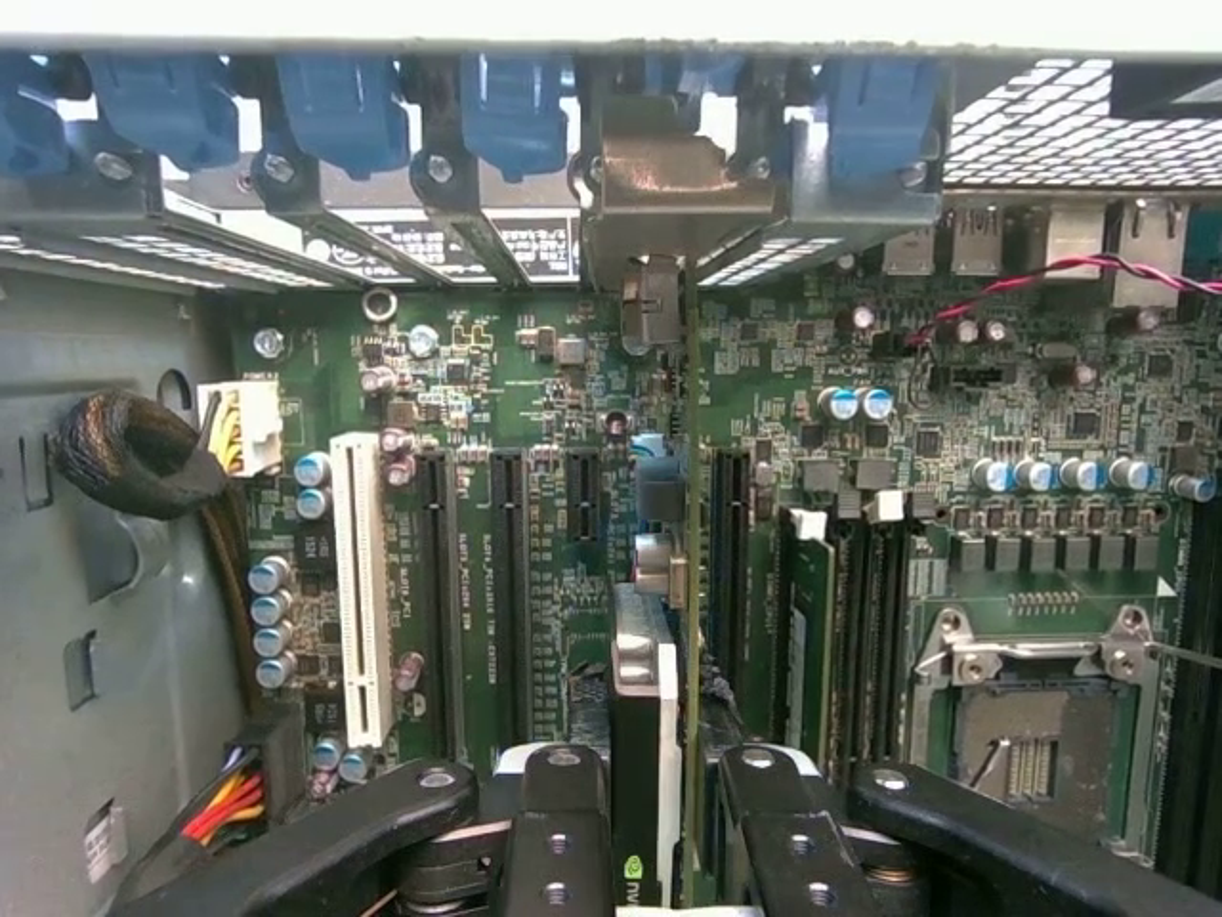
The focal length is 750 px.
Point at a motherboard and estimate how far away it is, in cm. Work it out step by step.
Position in the image: (944, 524)
Endpoints: (249, 497), (1181, 575)
Span in pixels = √((1181 - 249)² + (575 - 497)²) = 935 px
True span ≈ 27.3 cm
Depth = focal length · true span / span in pixels = 750 · 27.3 / 935 = 21.9 cm
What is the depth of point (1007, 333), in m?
0.209
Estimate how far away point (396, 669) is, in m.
0.216
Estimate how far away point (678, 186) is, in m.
0.097
